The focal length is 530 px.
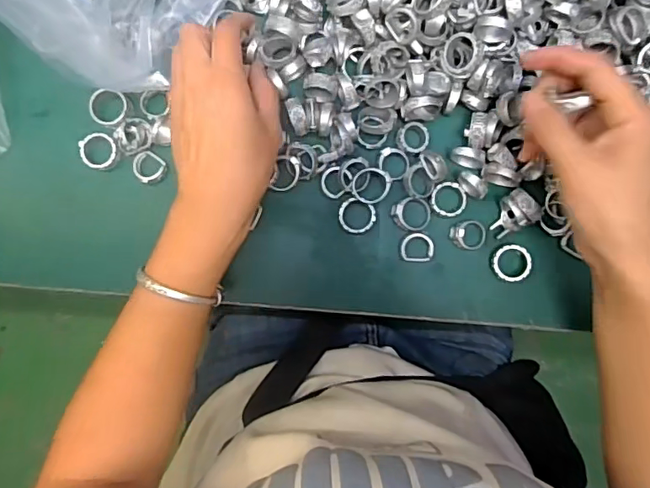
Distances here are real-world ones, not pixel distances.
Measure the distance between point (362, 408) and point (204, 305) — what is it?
12.9cm

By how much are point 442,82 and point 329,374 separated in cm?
25.9

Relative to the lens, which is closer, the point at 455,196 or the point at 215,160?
the point at 215,160

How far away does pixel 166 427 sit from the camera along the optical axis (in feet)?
1.150

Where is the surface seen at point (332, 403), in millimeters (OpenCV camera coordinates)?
(6, 113, 373)

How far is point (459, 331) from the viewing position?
51.9cm

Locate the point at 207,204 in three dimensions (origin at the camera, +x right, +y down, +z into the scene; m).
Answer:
(-0.070, -0.023, 0.313)

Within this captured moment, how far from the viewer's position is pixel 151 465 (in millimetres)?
348

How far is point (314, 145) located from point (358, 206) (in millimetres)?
56

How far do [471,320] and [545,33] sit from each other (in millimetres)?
212

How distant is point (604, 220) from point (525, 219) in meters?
0.093

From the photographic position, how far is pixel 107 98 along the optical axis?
1.285 ft

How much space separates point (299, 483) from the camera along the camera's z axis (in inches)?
9.72

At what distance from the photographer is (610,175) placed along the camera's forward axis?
271mm

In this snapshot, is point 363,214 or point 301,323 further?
point 301,323

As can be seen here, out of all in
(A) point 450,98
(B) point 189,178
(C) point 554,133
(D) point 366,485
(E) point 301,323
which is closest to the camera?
(D) point 366,485

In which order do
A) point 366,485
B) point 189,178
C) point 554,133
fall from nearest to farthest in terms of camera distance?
point 366,485 < point 554,133 < point 189,178

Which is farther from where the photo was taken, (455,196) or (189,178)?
(455,196)

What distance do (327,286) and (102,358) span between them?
0.161 meters

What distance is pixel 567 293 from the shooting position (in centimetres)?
38.0

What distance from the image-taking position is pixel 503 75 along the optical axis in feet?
1.218

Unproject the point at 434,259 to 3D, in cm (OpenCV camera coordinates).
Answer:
(8.1, 1.2, 38.9)

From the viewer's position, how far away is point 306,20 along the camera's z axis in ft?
1.268
